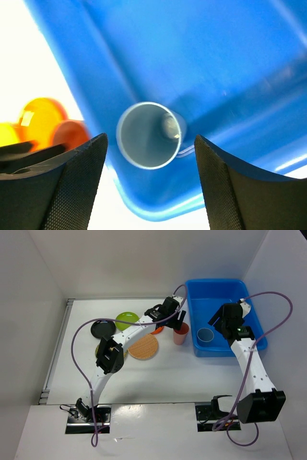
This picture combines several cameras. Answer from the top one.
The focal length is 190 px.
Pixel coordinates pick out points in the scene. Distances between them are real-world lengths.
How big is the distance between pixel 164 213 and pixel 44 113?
0.380 metres

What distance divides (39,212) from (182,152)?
0.994 feet

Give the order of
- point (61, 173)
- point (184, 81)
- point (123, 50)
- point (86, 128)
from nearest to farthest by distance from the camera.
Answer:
point (61, 173)
point (86, 128)
point (184, 81)
point (123, 50)

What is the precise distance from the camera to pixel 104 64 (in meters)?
0.366

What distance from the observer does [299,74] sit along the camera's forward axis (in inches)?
11.88

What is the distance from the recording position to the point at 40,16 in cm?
28.7

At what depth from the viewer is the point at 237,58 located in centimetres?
32.9

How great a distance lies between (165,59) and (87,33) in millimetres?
166

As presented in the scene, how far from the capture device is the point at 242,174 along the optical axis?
0.234 ft

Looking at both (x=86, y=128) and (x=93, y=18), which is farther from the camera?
(x=93, y=18)

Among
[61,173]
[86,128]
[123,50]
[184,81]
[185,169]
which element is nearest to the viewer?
[61,173]

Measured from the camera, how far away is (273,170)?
0.195 metres

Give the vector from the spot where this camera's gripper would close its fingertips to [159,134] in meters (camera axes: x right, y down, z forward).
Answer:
(0.009, 0.020, 0.208)

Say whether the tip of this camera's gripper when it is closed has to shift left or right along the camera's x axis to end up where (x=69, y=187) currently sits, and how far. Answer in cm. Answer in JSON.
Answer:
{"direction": "left", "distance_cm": 3.6}

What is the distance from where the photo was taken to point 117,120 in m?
0.295

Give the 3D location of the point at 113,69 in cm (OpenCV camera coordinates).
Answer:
(-9.1, -9.0, 38.5)

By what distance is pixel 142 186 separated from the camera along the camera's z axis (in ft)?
0.822

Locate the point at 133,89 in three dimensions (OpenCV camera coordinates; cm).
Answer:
(-4.9, -5.0, 38.6)

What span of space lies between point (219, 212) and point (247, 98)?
0.277 meters

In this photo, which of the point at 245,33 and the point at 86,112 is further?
the point at 245,33

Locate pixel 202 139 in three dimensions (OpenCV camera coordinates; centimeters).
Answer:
(3.1, 1.8, 13.0)

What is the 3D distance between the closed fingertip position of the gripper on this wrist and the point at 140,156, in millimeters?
122

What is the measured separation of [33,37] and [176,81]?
0.394 m

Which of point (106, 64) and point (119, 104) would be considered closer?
point (119, 104)

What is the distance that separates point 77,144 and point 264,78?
0.321 meters

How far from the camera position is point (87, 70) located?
0.304 m

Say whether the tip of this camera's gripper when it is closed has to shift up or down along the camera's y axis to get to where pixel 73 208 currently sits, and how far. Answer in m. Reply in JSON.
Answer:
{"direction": "down", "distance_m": 0.028}
